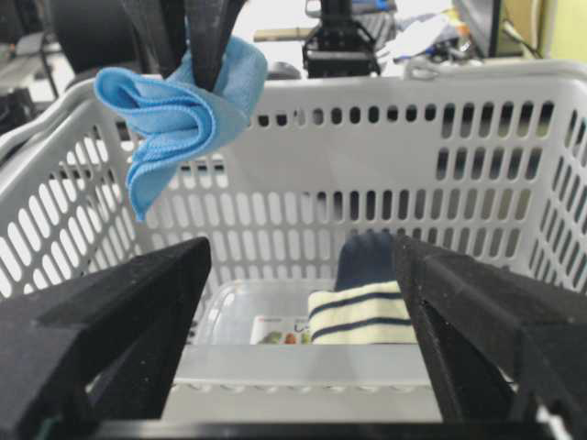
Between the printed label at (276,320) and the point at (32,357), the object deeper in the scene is the printed label at (276,320).
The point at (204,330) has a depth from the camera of 50.5 cm.
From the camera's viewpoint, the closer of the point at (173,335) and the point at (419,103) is the point at (173,335).
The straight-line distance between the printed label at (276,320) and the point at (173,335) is 36.7 cm.
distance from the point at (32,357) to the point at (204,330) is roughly 43.1 cm
